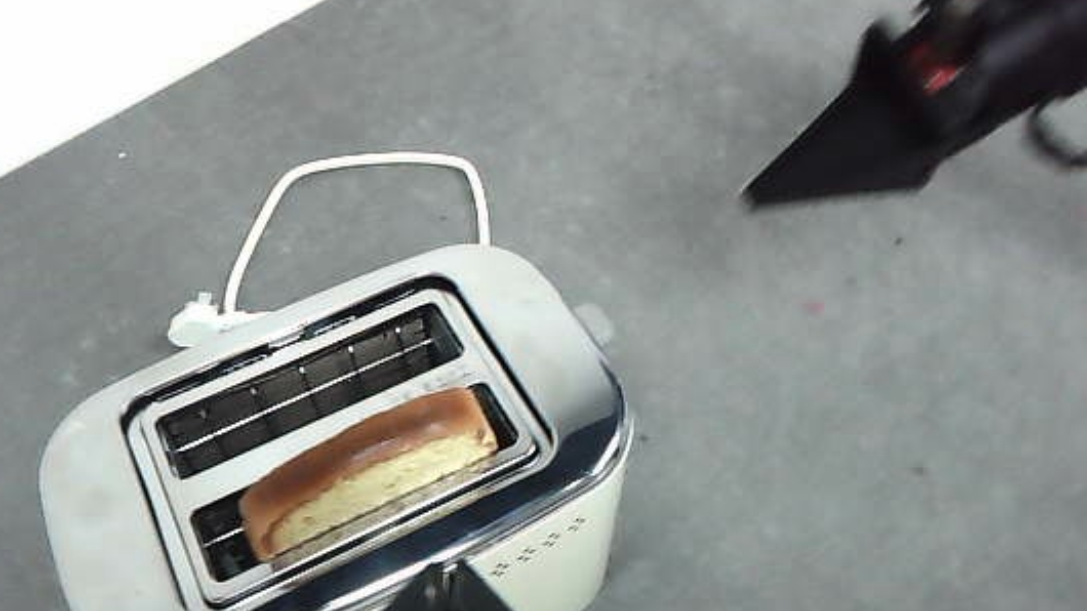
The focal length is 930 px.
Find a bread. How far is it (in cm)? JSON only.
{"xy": [437, 433], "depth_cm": 35.9}
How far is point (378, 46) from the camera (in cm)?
82.1
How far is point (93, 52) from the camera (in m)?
0.746
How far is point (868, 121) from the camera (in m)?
0.404
